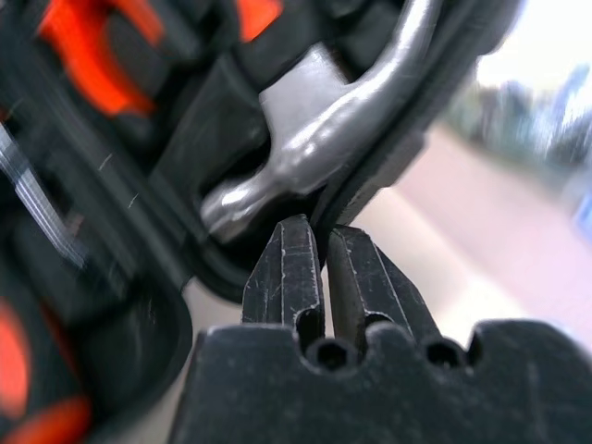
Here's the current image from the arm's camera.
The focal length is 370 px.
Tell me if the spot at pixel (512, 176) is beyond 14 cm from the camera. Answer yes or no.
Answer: yes
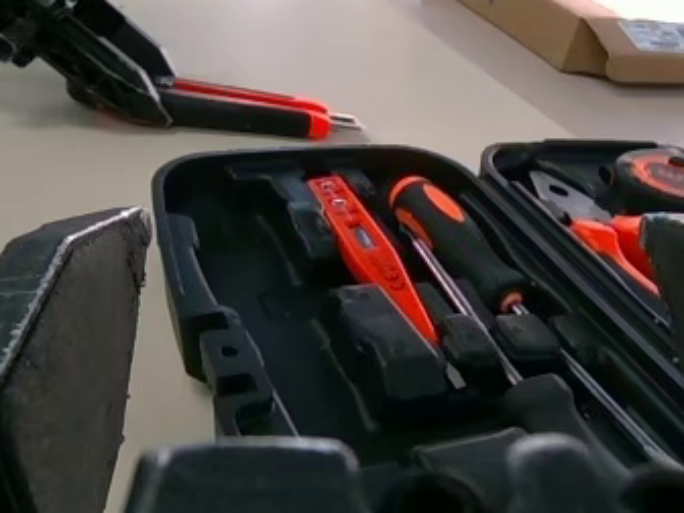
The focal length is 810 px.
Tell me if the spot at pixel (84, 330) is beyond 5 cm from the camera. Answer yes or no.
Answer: yes
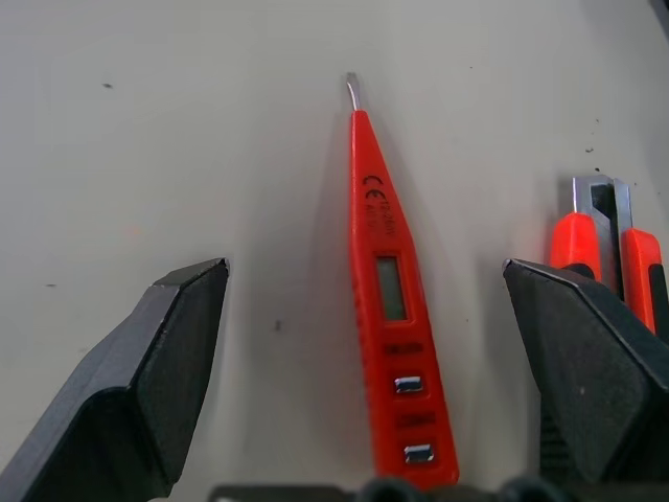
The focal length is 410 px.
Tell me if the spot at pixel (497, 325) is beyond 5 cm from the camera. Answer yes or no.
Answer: yes
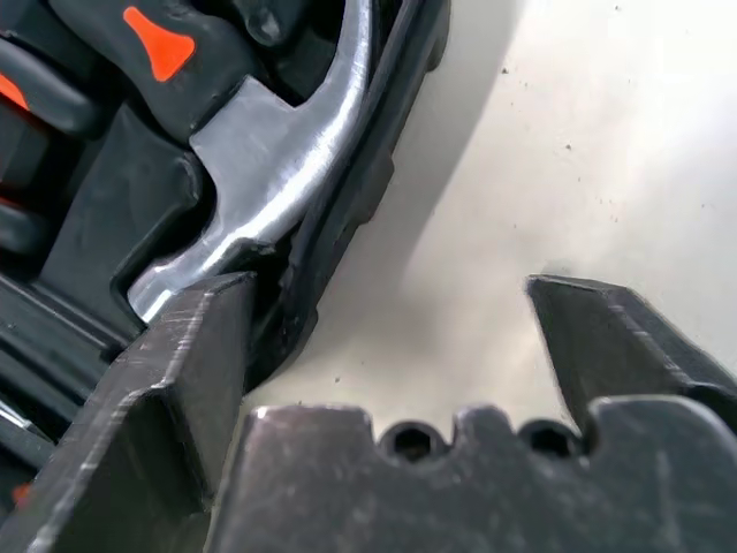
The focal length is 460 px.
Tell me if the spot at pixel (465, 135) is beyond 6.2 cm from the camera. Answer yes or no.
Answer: yes
